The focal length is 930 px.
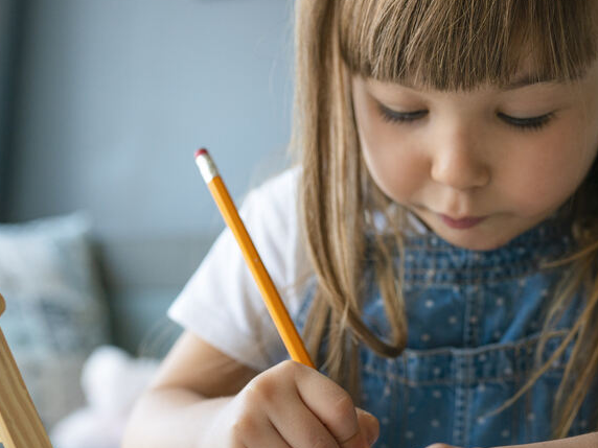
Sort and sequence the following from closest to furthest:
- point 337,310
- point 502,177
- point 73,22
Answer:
point 502,177 → point 337,310 → point 73,22

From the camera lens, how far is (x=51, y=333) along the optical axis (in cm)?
211

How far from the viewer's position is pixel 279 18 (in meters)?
2.47

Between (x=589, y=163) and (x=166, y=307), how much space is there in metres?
1.65

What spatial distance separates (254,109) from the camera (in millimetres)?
2526

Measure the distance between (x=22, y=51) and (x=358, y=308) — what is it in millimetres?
2243

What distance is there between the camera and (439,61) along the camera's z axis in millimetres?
701

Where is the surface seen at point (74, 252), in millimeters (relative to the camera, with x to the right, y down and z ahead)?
(-551, 69, 2283)

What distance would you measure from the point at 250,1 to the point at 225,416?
2047 mm

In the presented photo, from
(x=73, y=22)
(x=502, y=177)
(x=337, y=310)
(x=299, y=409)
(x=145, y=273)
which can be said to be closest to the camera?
(x=299, y=409)

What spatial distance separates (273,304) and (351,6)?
0.27m

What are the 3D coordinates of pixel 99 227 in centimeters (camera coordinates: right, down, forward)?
(-58, 1, 272)

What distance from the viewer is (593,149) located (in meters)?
0.79

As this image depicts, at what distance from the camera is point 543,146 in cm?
74

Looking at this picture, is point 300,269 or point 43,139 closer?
point 300,269

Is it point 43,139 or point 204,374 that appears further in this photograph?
point 43,139

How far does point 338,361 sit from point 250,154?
163 centimetres

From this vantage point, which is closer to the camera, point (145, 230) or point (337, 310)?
point (337, 310)

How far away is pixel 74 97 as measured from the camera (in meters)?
2.79

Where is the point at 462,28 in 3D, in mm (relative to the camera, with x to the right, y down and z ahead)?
(123, -147, 697)

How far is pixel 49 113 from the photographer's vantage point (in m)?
2.82

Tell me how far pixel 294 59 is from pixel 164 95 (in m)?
1.83

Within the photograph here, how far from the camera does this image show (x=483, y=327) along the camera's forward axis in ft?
3.12
